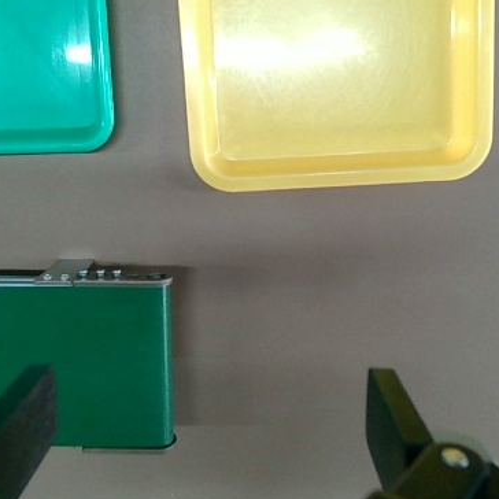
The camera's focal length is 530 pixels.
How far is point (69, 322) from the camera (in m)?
0.450
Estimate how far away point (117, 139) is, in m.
0.490
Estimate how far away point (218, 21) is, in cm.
47.2
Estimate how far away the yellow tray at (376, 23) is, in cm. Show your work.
True size: about 26.5 cm
Edges: (181, 23), (492, 23)
Size in pixels = 492 - 181 = 311 px
Distance from the camera = focal length * true size / size in pixels = 530 * 26.5 / 311 = 45.2 cm
